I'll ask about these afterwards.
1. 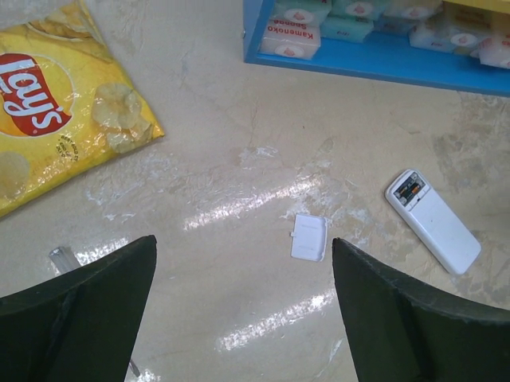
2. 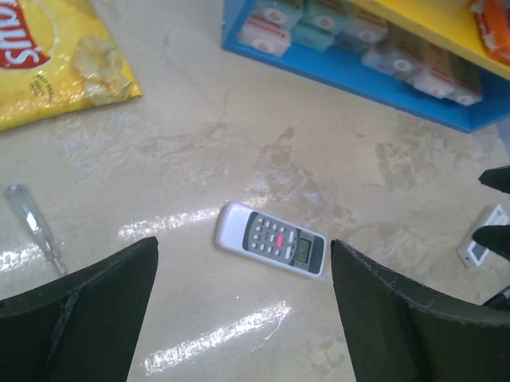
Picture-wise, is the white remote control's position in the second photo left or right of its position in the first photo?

left

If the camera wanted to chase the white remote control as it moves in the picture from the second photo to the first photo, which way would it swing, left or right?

right

